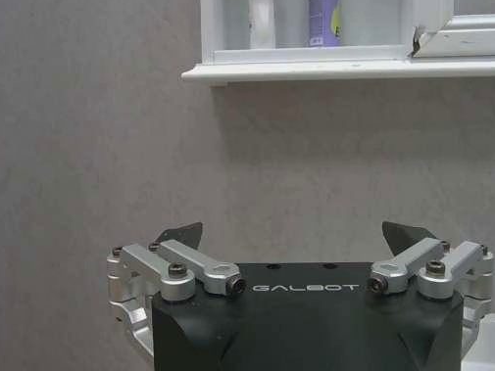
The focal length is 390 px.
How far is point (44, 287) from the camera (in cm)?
71.7
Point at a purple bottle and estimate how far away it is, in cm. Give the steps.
Pixel: (324, 19)
Edge pixels: (309, 6), (339, 6)
Apparent size = 339 − 309 = 30 px
Physical size ≈ 4.4 cm
Depth = focal length × physical size ÷ apparent size = 390 × 4.4 ÷ 30 = 57.2 cm
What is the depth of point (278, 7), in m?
0.61
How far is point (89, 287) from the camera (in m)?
0.70
